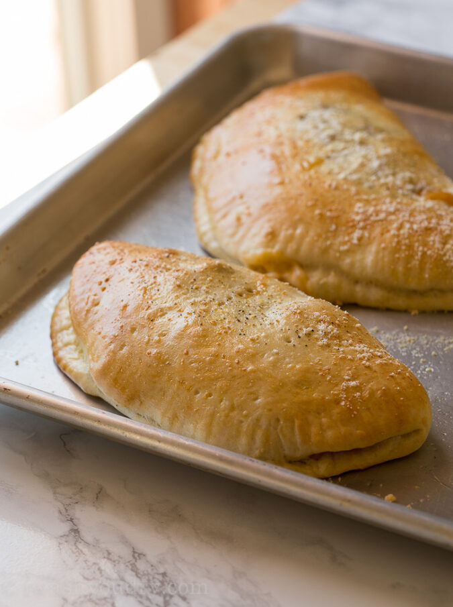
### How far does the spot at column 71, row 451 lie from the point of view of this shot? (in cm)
54.8 centimeters

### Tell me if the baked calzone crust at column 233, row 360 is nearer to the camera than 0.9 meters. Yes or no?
Yes

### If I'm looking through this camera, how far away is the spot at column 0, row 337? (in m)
0.617 meters

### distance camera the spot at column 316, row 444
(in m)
0.526 meters

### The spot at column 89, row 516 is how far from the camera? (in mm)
516 millimeters

